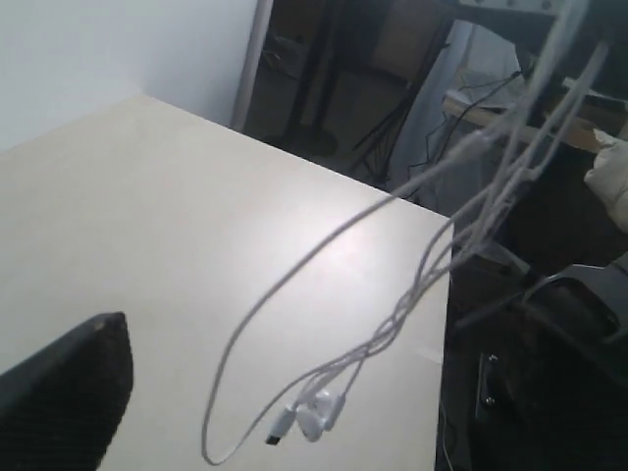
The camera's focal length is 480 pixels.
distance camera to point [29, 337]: 50 cm
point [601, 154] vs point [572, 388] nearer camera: point [572, 388]
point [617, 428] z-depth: 8 cm
